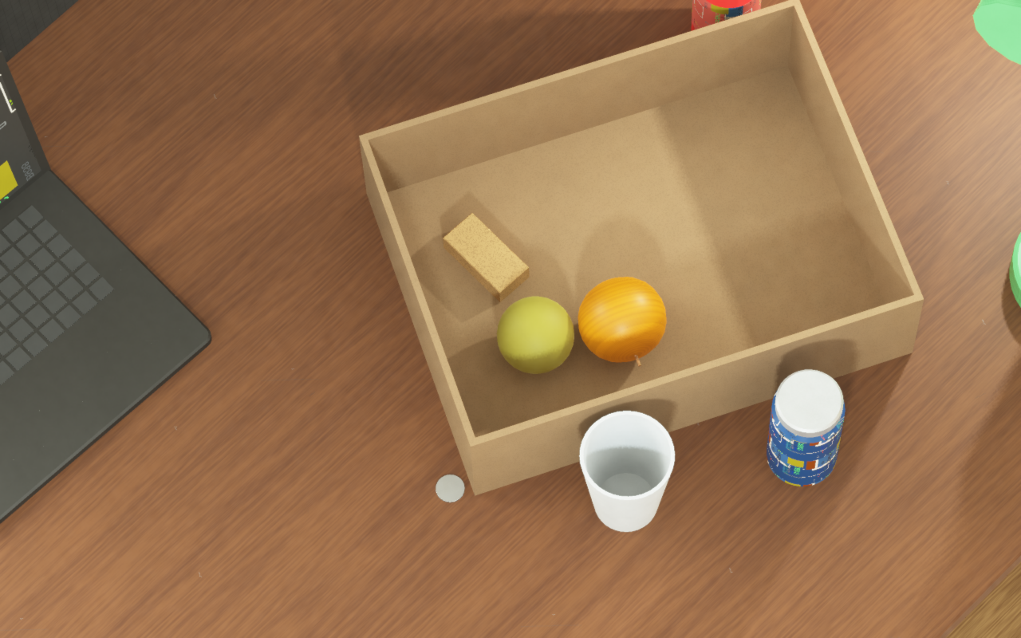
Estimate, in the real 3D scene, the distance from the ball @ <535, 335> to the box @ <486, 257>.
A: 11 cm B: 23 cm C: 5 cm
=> A
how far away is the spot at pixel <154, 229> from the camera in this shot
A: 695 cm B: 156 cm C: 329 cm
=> C
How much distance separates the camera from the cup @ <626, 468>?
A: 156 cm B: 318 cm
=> B
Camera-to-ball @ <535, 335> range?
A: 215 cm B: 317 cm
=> B
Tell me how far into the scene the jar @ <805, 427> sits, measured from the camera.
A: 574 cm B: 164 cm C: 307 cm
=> C
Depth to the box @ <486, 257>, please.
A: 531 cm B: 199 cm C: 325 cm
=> C
